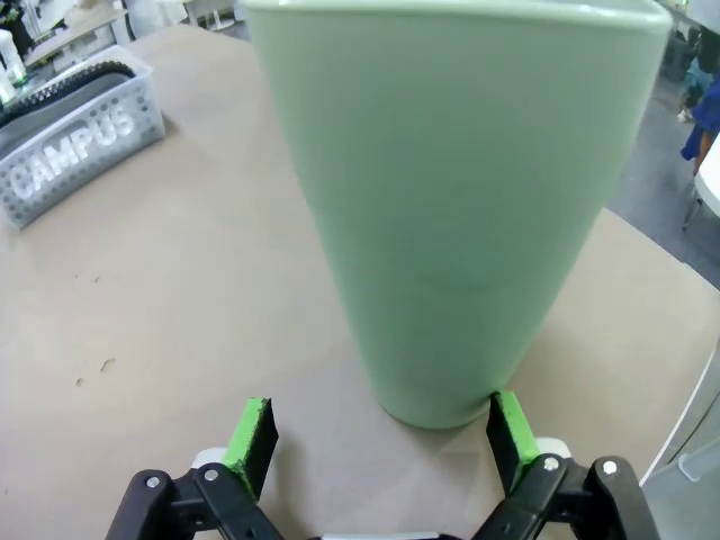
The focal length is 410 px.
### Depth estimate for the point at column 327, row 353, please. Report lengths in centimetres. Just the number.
19.2

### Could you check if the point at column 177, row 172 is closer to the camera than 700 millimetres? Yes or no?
yes

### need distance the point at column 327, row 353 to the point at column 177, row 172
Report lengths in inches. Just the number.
9.0

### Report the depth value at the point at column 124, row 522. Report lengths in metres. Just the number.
0.069

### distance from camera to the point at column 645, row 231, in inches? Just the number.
54.1

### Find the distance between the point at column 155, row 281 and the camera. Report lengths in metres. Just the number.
0.235

